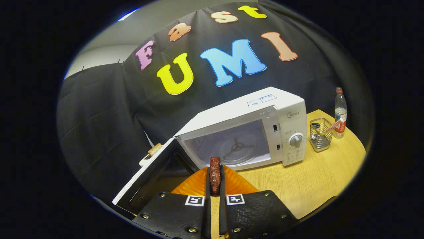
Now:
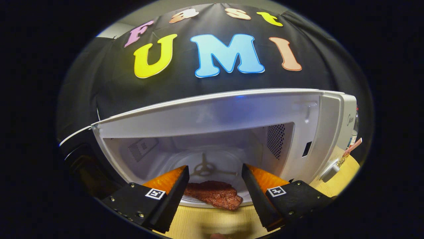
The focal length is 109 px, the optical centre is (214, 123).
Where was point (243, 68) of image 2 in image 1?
[249, 70]
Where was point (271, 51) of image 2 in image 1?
[267, 47]
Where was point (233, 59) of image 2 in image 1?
[239, 65]
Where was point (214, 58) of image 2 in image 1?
[225, 69]
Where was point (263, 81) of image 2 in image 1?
[268, 76]
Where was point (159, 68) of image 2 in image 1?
[187, 85]
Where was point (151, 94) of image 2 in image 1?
[188, 104]
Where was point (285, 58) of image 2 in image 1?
[280, 50]
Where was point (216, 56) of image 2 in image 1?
[226, 67]
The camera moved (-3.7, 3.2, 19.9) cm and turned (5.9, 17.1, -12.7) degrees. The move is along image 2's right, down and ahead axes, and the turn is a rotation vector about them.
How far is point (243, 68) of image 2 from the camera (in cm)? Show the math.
Same point in image 1: (249, 70)
Lens distortion: too large to triangulate
Depth ≈ 43.3 cm
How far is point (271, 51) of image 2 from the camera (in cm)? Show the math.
Same point in image 1: (267, 47)
Lens distortion: too large to triangulate
Depth ≈ 38.2 cm
